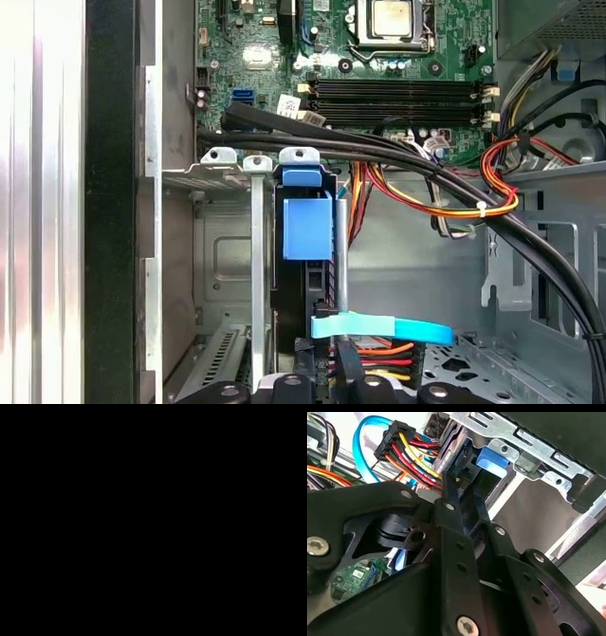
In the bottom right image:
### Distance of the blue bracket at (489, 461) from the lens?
5.6 inches.

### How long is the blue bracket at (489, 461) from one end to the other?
0.6 inches.

